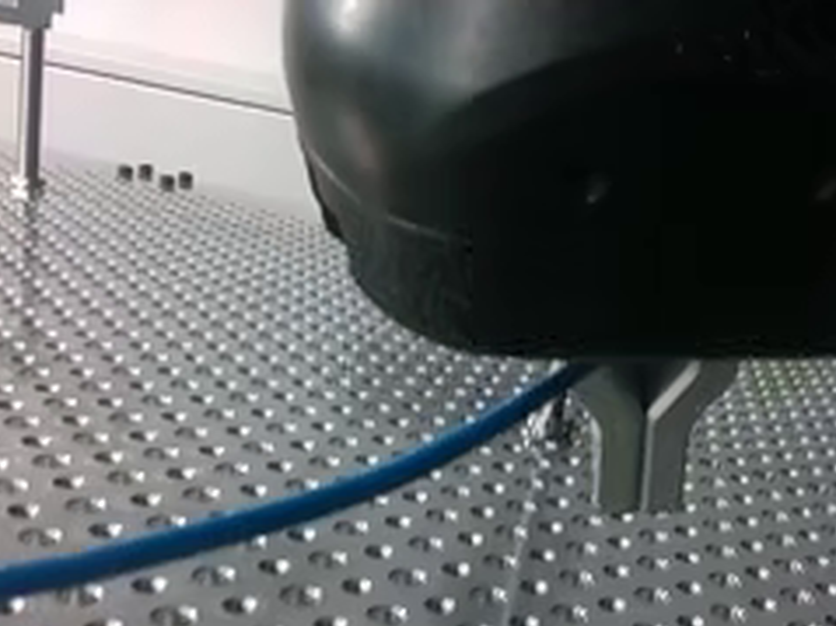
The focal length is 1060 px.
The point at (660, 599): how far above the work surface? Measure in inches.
Its height is 0.0 inches.
